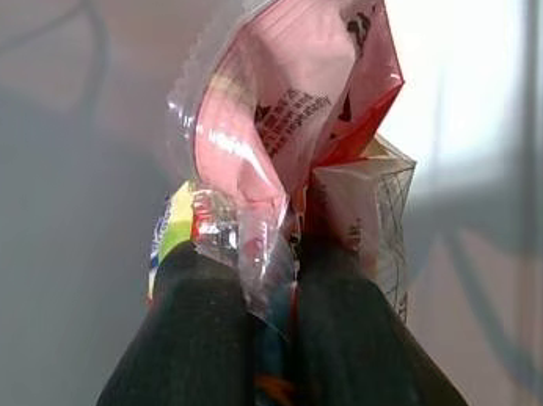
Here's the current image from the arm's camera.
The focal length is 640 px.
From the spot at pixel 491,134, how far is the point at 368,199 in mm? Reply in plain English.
Around 154 millimeters.
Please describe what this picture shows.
Two dark gripper fingers are holding a bunch of crumpled plastic packaging, including pink and clear pieces, in front of a smooth, pale surface.
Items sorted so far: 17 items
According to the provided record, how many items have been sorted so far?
17 items.
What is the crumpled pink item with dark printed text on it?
A plastic wrapper.
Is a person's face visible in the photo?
No, there is none.
